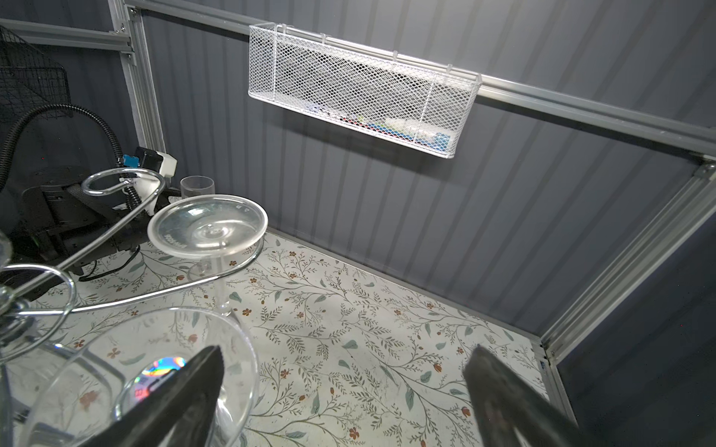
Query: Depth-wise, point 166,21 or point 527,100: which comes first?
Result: Point 527,100.
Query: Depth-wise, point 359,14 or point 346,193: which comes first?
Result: Point 359,14.
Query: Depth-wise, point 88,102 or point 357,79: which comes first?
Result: Point 357,79.
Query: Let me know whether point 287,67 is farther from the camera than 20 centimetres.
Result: Yes.
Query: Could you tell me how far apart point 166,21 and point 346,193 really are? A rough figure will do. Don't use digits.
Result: Fifty-eight centimetres.
